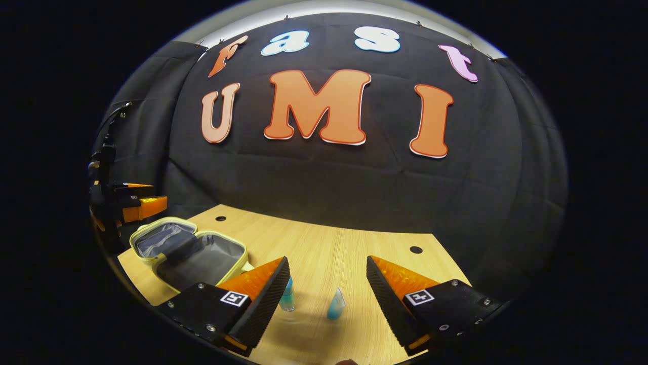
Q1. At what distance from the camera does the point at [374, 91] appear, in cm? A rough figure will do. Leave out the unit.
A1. 42

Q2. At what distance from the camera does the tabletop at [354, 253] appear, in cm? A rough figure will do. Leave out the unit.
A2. 48

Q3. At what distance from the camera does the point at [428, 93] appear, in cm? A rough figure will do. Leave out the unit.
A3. 38

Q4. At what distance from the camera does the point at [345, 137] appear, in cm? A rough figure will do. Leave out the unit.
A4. 49

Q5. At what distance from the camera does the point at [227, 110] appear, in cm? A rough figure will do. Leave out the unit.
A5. 51

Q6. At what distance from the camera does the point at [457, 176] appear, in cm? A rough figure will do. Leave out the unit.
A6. 46

